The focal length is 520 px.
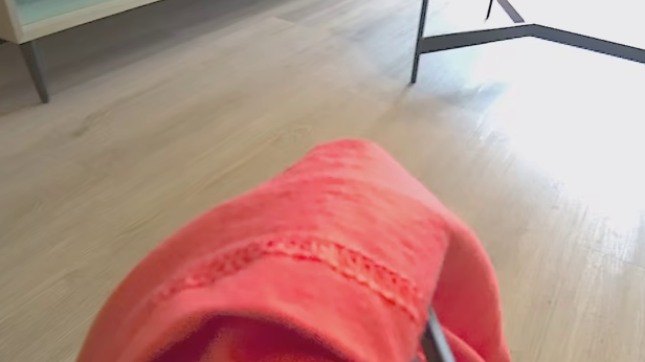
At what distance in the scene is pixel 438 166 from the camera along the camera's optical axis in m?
1.059

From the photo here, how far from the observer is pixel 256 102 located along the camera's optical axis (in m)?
1.263

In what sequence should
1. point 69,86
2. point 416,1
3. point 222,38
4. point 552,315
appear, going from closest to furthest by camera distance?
1. point 552,315
2. point 69,86
3. point 222,38
4. point 416,1

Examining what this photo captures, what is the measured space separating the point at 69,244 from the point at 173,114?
1.427 feet

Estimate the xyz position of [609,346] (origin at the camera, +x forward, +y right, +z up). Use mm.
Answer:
(688, 412, -238)

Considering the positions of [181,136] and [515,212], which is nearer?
[515,212]

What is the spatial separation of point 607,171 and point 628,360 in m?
0.513

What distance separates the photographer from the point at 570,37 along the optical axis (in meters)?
1.396

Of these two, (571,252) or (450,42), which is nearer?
(571,252)

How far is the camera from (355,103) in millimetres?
1277

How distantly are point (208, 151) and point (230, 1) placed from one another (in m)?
0.928

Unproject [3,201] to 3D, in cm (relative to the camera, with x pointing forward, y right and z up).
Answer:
(95.0, -54.9, -3.7)

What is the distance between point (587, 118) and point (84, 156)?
1146 mm

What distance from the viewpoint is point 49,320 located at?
2.407 ft

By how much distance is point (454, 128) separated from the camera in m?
1.186

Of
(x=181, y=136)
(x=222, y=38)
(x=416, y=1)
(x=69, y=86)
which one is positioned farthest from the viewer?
(x=416, y=1)

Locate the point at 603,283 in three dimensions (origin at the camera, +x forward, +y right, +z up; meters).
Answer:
(0.791, 0.458, -0.166)

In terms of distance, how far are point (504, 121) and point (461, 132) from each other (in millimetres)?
131

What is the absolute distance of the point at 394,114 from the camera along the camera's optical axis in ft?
4.030

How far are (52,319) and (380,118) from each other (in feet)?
2.521

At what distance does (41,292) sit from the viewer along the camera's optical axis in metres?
0.777

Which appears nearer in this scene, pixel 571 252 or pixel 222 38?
pixel 571 252

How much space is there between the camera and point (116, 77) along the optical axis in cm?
134.5
